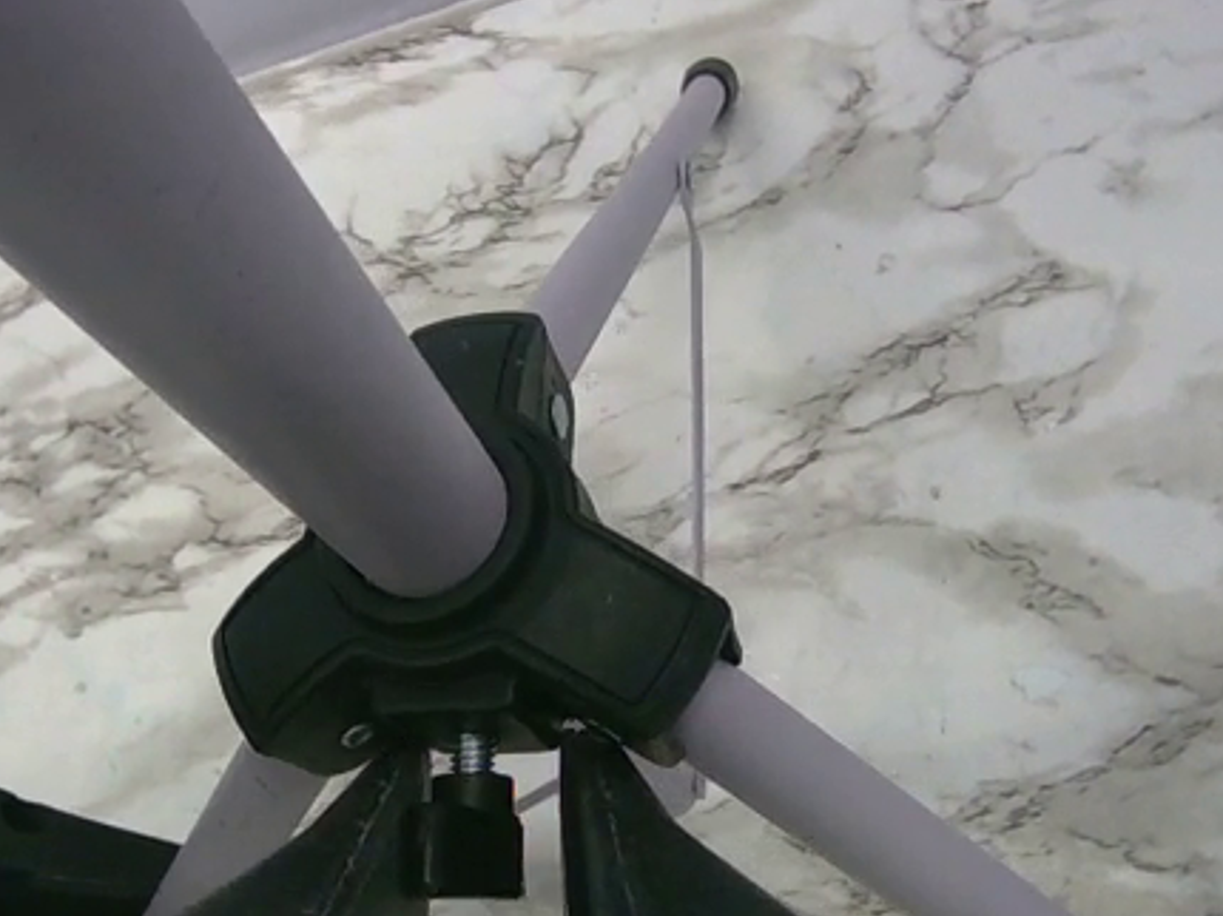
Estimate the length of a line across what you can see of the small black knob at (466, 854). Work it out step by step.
Physical size ≈ 1.4 cm
Endpoints: (466, 778), (466, 897)
Size in the image = 897 − 778 = 119 px
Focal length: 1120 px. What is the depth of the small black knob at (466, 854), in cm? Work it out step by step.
Depth = focal length × physical size ÷ size in the image = 1120 × 1.4 ÷ 119 = 13.2 cm
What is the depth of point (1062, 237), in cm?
35.5
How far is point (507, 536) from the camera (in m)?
0.12
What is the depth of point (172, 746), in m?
0.38
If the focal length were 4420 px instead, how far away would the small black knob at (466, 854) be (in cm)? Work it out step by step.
Depth = focal length × physical size ÷ size in the image = 4420 × 1.4 ÷ 119 = 52.0 cm
